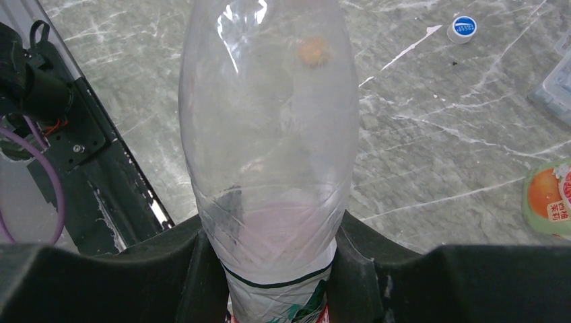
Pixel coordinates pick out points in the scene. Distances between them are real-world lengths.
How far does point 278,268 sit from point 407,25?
0.401 metres

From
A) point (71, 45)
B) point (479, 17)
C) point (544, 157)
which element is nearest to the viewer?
point (544, 157)

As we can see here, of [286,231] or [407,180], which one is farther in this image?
[407,180]

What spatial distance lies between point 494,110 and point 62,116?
565 millimetres

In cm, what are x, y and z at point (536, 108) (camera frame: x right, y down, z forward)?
(29.8, -6.3, 35.1)

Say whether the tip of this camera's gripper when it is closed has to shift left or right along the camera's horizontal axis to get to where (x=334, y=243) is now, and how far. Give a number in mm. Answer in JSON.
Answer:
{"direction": "right", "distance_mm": 20}

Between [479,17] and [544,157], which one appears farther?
[479,17]

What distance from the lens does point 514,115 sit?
1.155 ft

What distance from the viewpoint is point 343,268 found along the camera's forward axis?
0.081 metres

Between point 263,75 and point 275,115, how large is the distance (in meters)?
0.011

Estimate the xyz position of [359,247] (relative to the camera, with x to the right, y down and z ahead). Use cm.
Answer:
(1.8, 2.3, 7.7)

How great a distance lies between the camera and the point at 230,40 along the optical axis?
75 mm

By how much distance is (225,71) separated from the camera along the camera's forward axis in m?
0.074

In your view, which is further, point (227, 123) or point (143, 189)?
point (143, 189)

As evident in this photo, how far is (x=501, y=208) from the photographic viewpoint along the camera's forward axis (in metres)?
0.336

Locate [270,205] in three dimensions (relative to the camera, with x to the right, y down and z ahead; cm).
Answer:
(-0.5, 1.2, 7.6)

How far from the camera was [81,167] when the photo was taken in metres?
0.394

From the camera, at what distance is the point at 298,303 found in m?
0.092

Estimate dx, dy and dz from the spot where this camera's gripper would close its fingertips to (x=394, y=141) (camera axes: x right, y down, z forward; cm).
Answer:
(13.5, -4.2, 21.2)

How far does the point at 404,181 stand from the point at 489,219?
10.4cm

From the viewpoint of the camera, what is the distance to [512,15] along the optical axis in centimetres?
37.3

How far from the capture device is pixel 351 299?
2.83 inches

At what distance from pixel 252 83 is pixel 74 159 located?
426 millimetres

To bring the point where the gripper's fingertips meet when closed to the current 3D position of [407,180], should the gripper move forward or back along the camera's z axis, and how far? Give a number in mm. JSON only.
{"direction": "forward", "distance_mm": 203}

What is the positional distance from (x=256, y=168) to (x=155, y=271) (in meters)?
0.032

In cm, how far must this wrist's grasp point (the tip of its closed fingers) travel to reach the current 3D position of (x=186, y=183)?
26.3

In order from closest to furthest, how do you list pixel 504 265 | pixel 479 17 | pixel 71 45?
pixel 504 265
pixel 479 17
pixel 71 45
